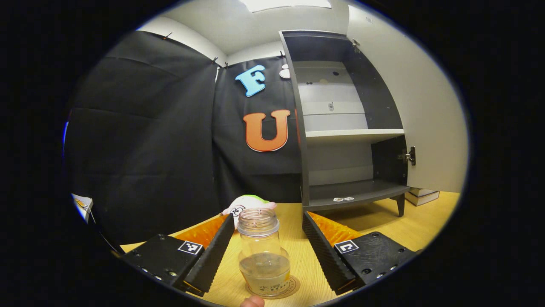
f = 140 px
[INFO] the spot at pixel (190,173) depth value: 69.9 cm.
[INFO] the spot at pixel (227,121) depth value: 87.2 cm.
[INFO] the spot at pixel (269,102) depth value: 84.5 cm.
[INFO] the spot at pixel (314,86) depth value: 58.4 cm.
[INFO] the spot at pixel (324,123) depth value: 56.0 cm.
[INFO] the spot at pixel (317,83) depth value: 58.2 cm.
